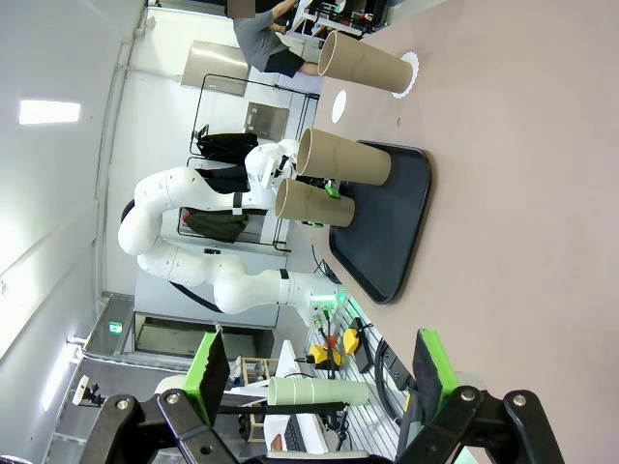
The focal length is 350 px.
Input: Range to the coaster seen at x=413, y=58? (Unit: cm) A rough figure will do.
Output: From the lens, the coaster seen at x=413, y=58 is about 57 cm away.
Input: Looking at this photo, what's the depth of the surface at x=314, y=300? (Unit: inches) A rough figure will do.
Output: The z-distance from the camera to the surface at x=314, y=300 is 43 in.
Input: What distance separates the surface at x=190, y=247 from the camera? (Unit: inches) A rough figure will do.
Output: The surface at x=190, y=247 appears at a camera distance of 167 in.
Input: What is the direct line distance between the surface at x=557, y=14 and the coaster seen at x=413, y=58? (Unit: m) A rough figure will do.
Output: Taking depth into account, the surface at x=557, y=14 and the coaster seen at x=413, y=58 are 0.33 m apart.
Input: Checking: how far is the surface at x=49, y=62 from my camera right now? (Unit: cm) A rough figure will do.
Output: Measured from the camera, the surface at x=49, y=62 is 188 cm away.
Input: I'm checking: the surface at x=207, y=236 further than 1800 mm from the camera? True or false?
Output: true
